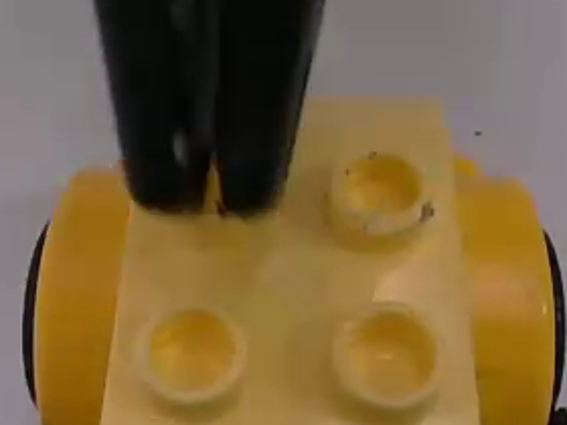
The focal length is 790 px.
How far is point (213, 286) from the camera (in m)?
0.074
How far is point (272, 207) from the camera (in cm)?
7.6
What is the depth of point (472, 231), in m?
0.086
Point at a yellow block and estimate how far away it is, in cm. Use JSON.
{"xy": [290, 365], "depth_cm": 7.0}
